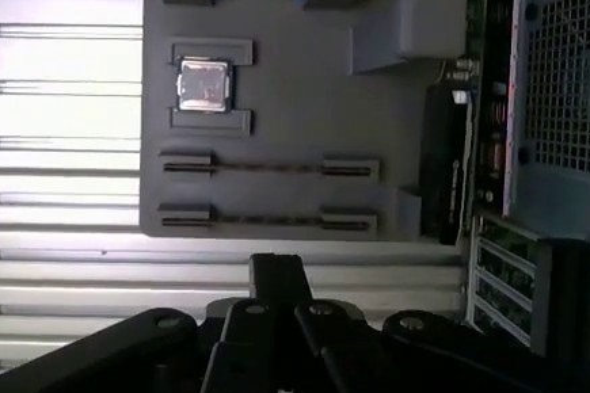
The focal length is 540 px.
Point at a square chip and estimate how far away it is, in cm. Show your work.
Location: (202, 79)
Opposite edges: (177, 85), (229, 85)
Apparent size = 229 − 177 = 52 px
Physical size ≈ 3.5 cm
Depth = focal length × physical size ÷ apparent size = 540 × 3.5 ÷ 52 = 36.3 cm
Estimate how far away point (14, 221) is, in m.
0.38
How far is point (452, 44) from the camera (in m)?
0.23
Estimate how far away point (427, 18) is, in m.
0.23
